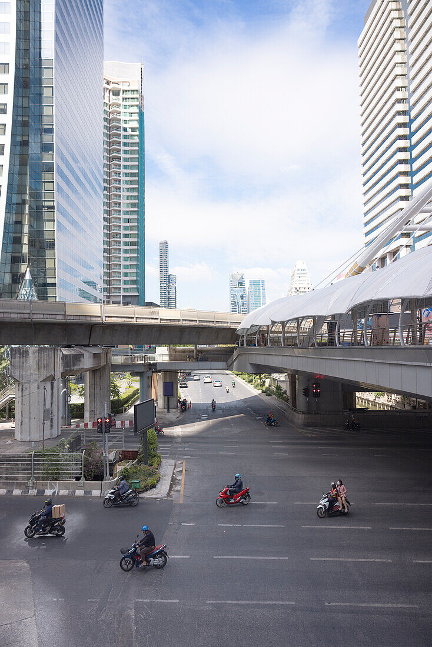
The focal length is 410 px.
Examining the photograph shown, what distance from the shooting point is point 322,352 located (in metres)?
22.4

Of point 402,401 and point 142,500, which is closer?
point 142,500

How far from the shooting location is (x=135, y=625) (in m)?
10.1

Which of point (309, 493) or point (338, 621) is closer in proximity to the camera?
point (338, 621)

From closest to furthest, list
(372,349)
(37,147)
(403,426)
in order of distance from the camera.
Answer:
(372,349), (403,426), (37,147)

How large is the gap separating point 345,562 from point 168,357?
39.9 metres

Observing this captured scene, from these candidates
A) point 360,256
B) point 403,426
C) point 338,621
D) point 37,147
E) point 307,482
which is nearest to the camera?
point 338,621

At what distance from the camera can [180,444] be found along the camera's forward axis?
31172 millimetres

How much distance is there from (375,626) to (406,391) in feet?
22.7

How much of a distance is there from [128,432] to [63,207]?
189 feet

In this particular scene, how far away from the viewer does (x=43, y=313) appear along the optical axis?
109 feet

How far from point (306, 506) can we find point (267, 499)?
1.84m

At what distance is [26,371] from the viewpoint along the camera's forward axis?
29609 millimetres

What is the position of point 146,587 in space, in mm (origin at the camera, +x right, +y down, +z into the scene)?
(-1959, 7431, 11656)

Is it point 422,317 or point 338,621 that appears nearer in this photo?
point 338,621

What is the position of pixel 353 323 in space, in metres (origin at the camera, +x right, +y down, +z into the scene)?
(7.03, -0.02, 21.22)

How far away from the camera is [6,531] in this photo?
1545 cm

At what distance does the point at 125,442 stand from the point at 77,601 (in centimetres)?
2118

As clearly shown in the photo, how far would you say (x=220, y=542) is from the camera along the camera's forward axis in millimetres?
14391

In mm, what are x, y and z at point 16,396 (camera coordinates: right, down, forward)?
(-14238, 5237, 29656)

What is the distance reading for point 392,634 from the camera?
9.55 meters

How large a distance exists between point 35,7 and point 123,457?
87.1 m

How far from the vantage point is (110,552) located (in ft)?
44.8
